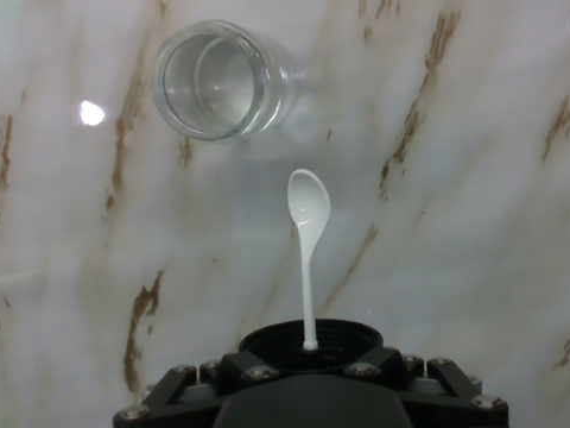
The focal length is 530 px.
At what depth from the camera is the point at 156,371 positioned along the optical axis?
438mm

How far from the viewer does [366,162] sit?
370 mm

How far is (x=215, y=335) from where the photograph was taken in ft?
1.388

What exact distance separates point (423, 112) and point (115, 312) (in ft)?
0.914

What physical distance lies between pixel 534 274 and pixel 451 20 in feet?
0.597

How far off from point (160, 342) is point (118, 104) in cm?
18.6

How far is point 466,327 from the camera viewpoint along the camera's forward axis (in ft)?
1.268

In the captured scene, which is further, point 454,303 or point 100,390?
point 100,390

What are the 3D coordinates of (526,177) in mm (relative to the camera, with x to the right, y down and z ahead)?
(163, -24, 354)

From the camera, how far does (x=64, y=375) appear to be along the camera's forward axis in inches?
17.86

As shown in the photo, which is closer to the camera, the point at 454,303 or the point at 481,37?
the point at 481,37

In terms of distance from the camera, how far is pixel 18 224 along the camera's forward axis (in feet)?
1.406

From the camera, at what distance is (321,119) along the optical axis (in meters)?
0.369

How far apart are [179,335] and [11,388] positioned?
157mm

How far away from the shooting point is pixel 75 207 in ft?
1.367

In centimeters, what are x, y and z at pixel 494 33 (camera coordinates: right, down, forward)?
(13.4, -11.5, 33.6)

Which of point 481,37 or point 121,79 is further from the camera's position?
point 121,79

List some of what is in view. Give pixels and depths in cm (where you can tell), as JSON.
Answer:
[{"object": "jar", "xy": [220, 81], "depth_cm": 35.9}, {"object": "lid", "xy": [274, 344]}, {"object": "thin white spoon", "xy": [306, 238]}]
